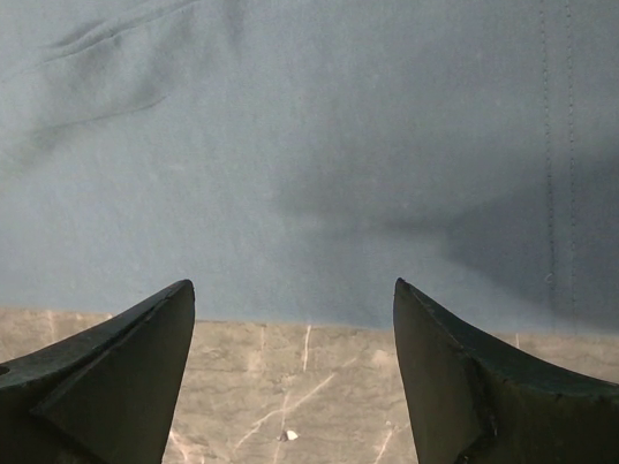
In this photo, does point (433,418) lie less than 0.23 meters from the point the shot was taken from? Yep
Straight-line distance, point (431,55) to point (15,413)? 14.1 centimeters
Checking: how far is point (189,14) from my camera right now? 16.5 centimeters
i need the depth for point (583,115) 13.7 centimeters
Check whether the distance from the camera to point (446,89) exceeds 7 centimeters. Yep
